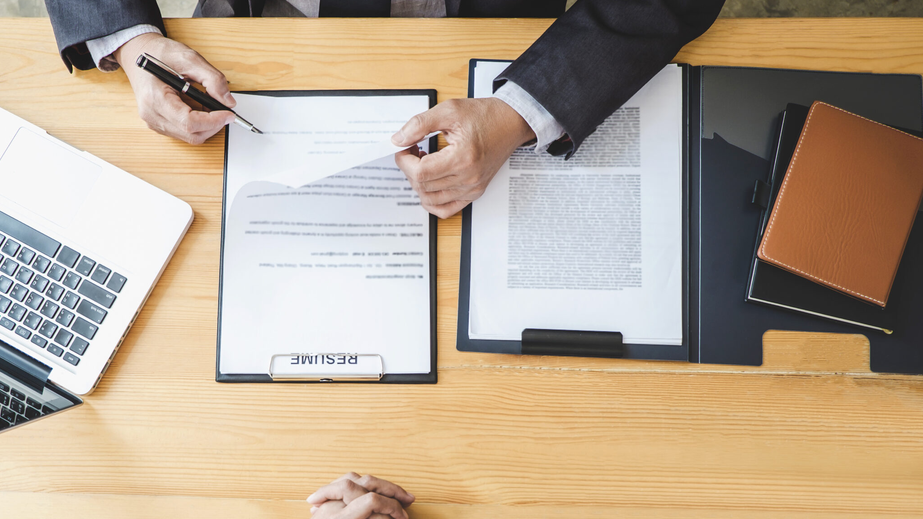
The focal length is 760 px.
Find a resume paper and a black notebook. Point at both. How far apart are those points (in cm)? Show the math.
Resume paper: at (585, 227), depth ≈ 79.0 cm
Black notebook: at (787, 281), depth ≈ 76.9 cm
Difference in the image plane ≈ 20.8 cm
Depth difference = 79.0 − 76.9 = 2.1 cm
Total distance = √(difference in the image plane² + depth difference²) = √(20.8² + 2.1²) = 20.9 cm
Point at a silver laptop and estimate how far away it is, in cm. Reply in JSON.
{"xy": [11, 237], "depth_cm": 77.3}
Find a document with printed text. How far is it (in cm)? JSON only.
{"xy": [324, 236], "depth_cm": 79.0}
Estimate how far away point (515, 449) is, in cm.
76.4
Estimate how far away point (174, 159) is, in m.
0.814
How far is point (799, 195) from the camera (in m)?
0.762
